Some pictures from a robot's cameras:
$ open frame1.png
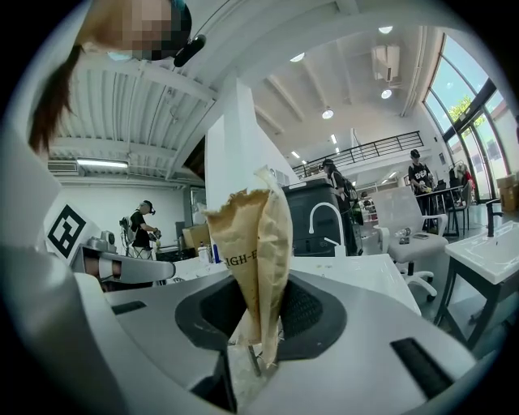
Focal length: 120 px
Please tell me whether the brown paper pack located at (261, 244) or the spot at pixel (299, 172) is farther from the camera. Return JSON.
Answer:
{"answer": "spot at pixel (299, 172)"}
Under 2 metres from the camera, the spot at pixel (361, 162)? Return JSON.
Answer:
{"answer": false}
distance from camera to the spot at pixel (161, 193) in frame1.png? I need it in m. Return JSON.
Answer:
{"answer_m": 3.32}
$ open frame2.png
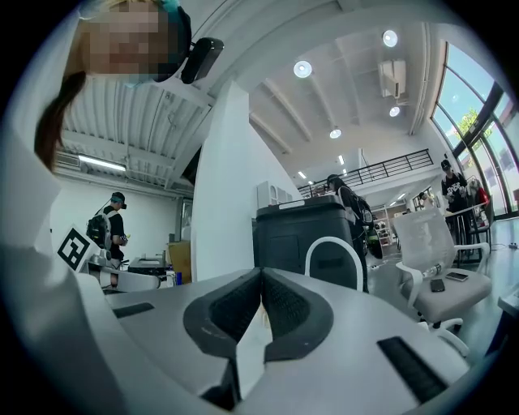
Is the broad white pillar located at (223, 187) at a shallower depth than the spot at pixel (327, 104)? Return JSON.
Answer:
{"answer": true}
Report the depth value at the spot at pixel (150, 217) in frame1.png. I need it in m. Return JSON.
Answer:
{"answer_m": 2.95}
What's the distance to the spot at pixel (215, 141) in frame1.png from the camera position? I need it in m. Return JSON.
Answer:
{"answer_m": 1.74}
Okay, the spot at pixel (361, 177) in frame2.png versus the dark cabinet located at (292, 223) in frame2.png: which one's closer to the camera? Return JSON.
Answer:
{"answer": "dark cabinet located at (292, 223) in frame2.png"}
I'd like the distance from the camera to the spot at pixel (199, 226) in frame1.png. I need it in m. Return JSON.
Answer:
{"answer_m": 1.65}
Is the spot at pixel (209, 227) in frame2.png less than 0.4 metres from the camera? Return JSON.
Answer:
{"answer": false}
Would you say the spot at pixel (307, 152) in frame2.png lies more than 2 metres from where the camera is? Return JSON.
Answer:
{"answer": true}
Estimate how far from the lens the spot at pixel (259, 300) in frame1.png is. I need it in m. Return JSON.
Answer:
{"answer_m": 0.06}
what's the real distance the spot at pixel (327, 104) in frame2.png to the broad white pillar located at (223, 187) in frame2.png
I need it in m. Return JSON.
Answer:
{"answer_m": 5.64}
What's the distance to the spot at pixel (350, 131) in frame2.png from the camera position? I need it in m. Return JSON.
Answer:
{"answer_m": 4.26}
